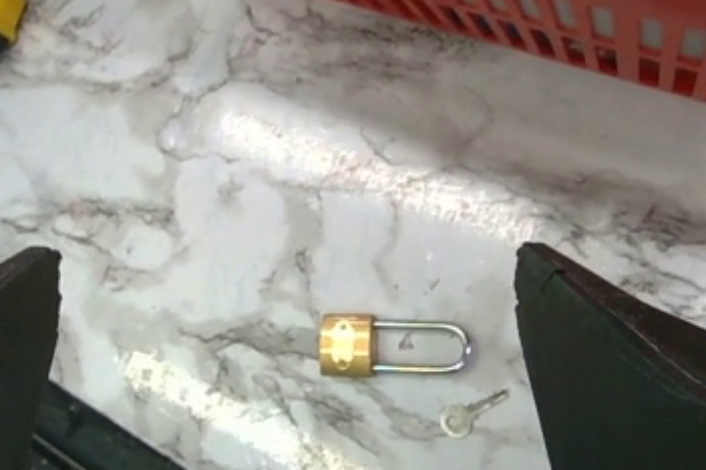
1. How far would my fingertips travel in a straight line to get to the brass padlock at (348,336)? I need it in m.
I'd put it at 0.25 m.
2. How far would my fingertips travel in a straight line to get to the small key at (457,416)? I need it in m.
I'd put it at 0.25 m.
